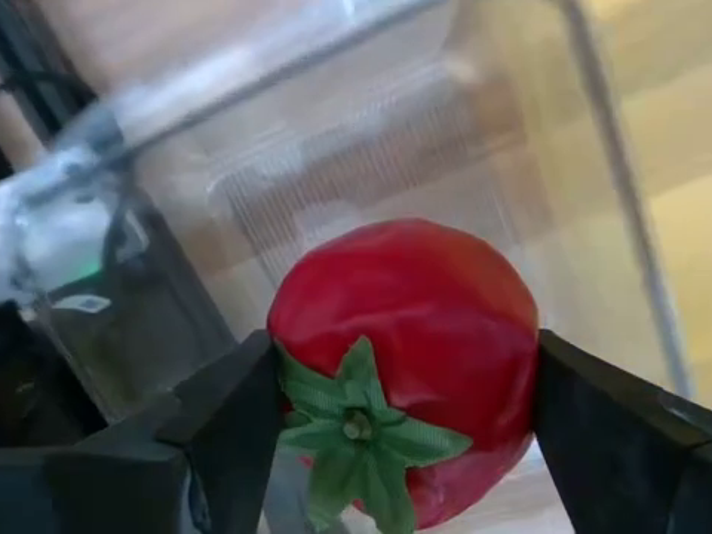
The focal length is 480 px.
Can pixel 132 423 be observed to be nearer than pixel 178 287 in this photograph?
Yes

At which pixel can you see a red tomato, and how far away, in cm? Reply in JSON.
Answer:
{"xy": [398, 364], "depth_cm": 8.7}

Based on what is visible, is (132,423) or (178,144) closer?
(132,423)

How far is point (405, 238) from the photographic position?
98mm

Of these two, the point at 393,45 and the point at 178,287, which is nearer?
the point at 393,45

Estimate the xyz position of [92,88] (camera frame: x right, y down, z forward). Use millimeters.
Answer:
(-114, -77, 208)

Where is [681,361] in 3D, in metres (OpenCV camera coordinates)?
(0.158, 0.046, 0.230)

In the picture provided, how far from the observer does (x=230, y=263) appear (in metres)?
0.231

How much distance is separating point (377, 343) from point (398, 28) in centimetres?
15.0

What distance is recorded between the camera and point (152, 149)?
0.215 m

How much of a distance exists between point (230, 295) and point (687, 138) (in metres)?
0.213

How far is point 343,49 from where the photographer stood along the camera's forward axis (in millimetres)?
195

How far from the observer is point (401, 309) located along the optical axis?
8.8 centimetres

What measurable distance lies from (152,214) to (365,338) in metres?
0.169

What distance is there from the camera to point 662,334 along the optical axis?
22.6cm

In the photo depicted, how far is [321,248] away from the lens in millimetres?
104

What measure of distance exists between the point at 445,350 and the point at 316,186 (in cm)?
14.2

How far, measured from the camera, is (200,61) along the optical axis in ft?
0.660
